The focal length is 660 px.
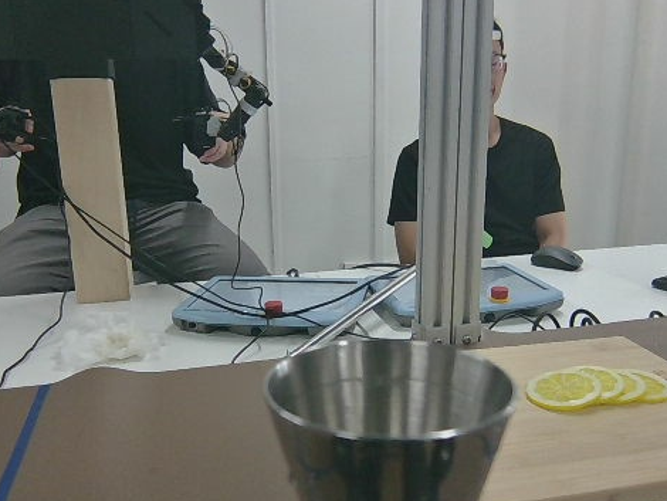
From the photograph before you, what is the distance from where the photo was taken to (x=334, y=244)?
8.807 ft

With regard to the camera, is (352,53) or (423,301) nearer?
(423,301)

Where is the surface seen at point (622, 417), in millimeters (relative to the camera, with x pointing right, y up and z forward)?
(221, -128, 502)

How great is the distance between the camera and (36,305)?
1.19m

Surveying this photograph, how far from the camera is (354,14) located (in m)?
2.50

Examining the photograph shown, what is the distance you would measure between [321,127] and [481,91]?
1.96 metres

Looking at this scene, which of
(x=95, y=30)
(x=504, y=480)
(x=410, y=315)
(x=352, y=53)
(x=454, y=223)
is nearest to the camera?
(x=504, y=480)

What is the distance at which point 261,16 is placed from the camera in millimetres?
2411

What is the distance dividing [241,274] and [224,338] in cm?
43.7

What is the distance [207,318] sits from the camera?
102.8cm

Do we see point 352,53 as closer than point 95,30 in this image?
No

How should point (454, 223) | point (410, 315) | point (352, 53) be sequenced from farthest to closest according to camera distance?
point (352, 53) > point (410, 315) > point (454, 223)

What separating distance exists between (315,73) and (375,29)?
11.20 inches

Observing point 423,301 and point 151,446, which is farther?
point 423,301

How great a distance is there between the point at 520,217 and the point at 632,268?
0.46 metres

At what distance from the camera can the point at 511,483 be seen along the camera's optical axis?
42.0 cm

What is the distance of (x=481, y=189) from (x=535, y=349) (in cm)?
16.5

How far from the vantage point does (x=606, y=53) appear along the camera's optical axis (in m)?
2.60

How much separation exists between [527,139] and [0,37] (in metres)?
1.29

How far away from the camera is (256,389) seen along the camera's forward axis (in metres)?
0.60

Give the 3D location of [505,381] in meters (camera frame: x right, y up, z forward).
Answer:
(0.037, -0.028, 0.140)

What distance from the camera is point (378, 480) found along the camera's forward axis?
0.12 metres

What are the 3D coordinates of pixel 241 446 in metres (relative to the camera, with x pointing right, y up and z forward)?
(-0.070, -0.150, 0.502)
